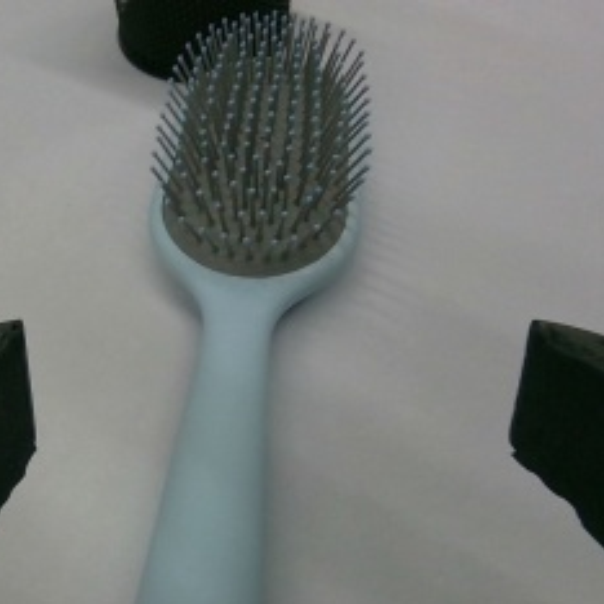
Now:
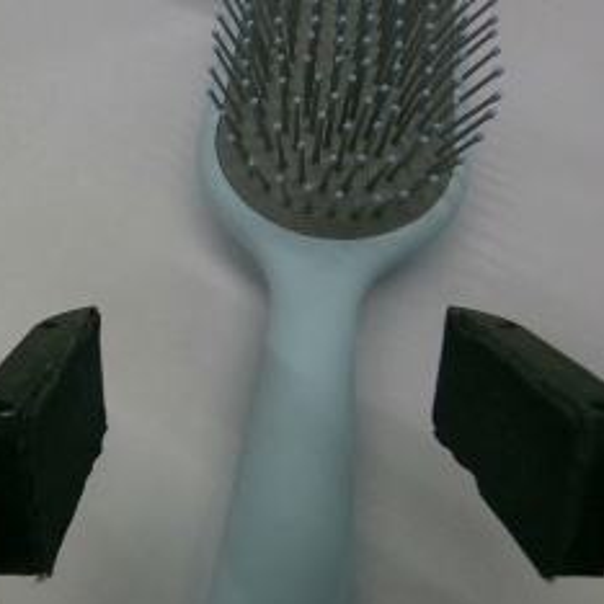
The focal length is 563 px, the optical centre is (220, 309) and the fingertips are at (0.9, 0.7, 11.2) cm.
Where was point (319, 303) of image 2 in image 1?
[242, 328]
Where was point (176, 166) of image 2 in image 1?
[134, 228]
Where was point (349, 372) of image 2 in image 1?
[265, 384]
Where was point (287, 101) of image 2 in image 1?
[211, 175]
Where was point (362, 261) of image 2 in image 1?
[275, 294]
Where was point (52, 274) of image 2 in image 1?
[32, 315]
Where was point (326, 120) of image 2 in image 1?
[239, 187]
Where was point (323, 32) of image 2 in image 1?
[236, 124]
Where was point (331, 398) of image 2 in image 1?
[250, 404]
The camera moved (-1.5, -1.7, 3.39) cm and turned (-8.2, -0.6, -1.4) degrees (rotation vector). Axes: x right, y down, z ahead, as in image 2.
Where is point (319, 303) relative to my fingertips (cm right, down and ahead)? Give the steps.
Match in image 1: (242, 328)
Lens distortion: small
With the camera's turn undone = (242, 328) rotated by (8.2, 0.6, 1.4) degrees = (249, 248)
Shift in x = 249 - 319 = -70 px
Pixels from centre = 249 - 220 = 29 px
Depth = (focal length × move right - pixels from centre × move ahead) / shift = (563 × (-1.5) - 29 × 3.39) / (-70) = (-844.5 - 98.31) / (-70) = -942.81 / (-70) = 13.5 cm
Right of the camera = (x - centre x) × depth / focal length = (319 - 220) × 13.5 / 563 = 2.4 cm
Down from the camera = (y - centre y) × depth / focal length = (303 - 309) × 13.5 / 563 = -0.1 cm
From the fingertips = (right, down, depth) - fingertips = (2.4, -0.1, 13.5) - (0.9, 0.7, 11.2) = (1.5, -0.8, 2.3) cm
Between the fingers? no
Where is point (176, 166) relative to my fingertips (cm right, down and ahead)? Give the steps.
Match in image 1: (134, 228)
Lens distortion: small
With the camera's turn undone = (134, 228) rotated by (8.2, 0.6, 1.4) degrees = (140, 142)
Shift in x = 140 - 176 = -36 px
Pixels from centre = 140 - 220 = -80 px
Depth = (focal length × move right - pixels from centre × move ahead) / shift = (563 × (-1.5) - (-80) × 3.39) / (-36) = (-844.5 - (-271.2)) / (-36) = -573.3 / (-36) = 15.9 cm
Right of the camera = (x - centre x) × depth / focal length = (176 - 220) × 15.9 / 563 = -1.2 cm
Down from the camera = (y - centre y) × depth / focal length = (166 - 309) × 15.9 / 563 = -4.0 cm
From the fingertips = (right, down, depth) - fingertips = (-1.2, -4.0, 15.9) - (0.9, 0.7, 11.2) = (-2.1, -4.7, 4.7) cm
Between the fingers? no
